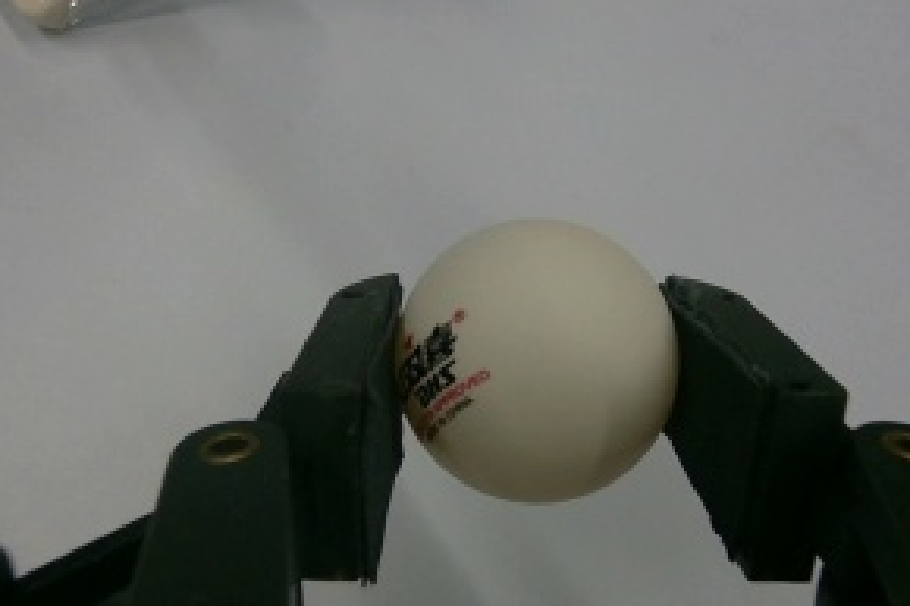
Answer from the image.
**Question:** How wide do my fingers need to spread to hold the ping-pong ball? A rough figure will do. Reply in plain English.
**Answer:** About 3 cm.

**Question:** depth from camera for the ping-pong ball
A rough figure will do. Reply in plain English.
**Answer:** 7 cm or so.

